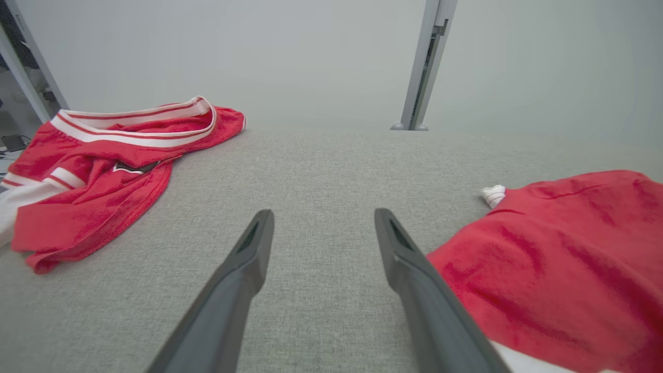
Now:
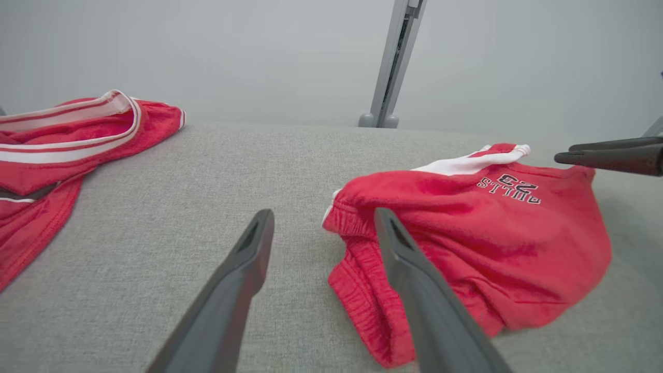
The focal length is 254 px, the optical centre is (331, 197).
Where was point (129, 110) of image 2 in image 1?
[208, 112]
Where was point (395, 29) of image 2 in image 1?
[423, 47]
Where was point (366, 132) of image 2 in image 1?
[398, 133]
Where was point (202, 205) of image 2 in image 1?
[267, 181]
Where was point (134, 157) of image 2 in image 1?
[210, 149]
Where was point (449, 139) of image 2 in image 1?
[475, 137]
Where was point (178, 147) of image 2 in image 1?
[242, 143]
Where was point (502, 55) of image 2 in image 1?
[527, 66]
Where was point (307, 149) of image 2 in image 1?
[348, 144]
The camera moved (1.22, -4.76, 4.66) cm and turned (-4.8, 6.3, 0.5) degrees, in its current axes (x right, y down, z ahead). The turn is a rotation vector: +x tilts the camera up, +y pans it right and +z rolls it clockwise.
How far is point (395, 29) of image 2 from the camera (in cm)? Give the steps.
Same point in image 1: (423, 47)
Lens distortion: small
Without the rotation = (423, 47) rotated by (4.8, -6.3, -0.5) degrees = (395, 22)
Shift in y = 22 − 29 = -7 px, too small to triangulate
Estimated depth ≈ 57.4 cm
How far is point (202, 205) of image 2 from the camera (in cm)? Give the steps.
Same point in image 1: (267, 181)
Lens distortion: small
Without the rotation = (267, 181) rotated by (4.8, -6.3, -0.5) degrees = (235, 159)
Shift in y = 159 − 205 = -46 px
Pixels from centre = 159 − 197 = -38 px
Depth = (focal length × move down − pixels from centre × move ahead) ÷ shift = (254 × (-4.76) − (-38) × 4.66) ÷ (-46) = (-1209.04 − (-177.08)) ÷ (-46) = -1031.96 ÷ (-46) = 22.4 cm
